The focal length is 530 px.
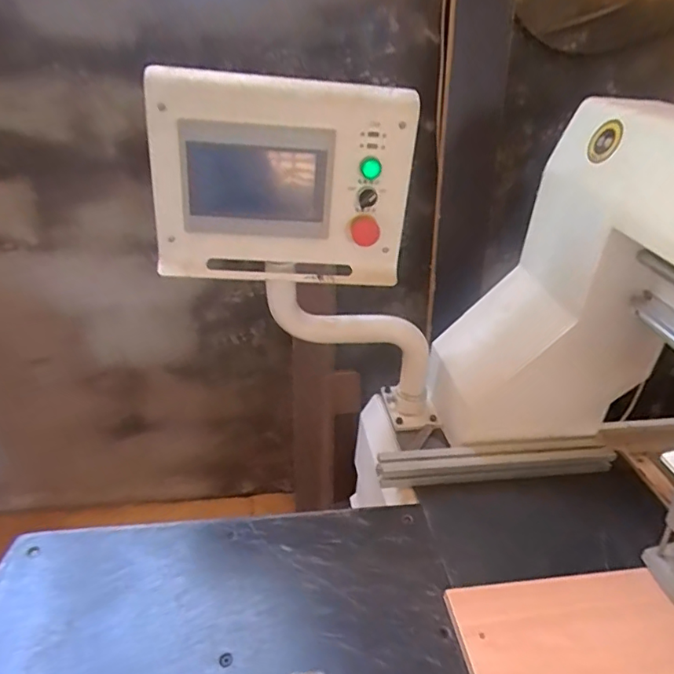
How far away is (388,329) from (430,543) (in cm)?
34.7

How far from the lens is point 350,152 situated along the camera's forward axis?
710mm

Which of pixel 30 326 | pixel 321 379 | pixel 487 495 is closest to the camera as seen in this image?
pixel 487 495

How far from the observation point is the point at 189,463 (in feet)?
5.442

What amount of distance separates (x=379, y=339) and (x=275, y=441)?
0.835m

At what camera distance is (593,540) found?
767mm

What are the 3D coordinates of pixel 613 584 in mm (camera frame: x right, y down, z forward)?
(371, 332, 707)

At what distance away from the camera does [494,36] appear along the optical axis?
104.1 cm

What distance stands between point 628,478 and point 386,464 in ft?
1.350

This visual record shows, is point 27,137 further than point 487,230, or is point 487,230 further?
point 487,230

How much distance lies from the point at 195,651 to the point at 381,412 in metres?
0.520

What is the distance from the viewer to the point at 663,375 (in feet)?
5.859

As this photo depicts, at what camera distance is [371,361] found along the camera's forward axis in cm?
150.3

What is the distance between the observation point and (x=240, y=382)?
151.3 centimetres

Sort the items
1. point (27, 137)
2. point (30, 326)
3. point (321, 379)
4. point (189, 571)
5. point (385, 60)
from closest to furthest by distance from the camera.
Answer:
point (189, 571) → point (27, 137) → point (385, 60) → point (30, 326) → point (321, 379)

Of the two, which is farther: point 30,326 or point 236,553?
point 30,326

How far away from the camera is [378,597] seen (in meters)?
0.686

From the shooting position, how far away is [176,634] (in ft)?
2.037

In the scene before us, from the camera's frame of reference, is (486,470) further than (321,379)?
No

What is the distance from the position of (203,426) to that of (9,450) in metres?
0.553

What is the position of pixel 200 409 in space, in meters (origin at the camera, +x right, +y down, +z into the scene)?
(-0.402, 0.214, 1.550)

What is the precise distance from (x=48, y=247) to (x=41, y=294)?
0.114 meters

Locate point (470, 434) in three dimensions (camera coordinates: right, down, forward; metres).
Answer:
(0.223, 0.163, 0.881)
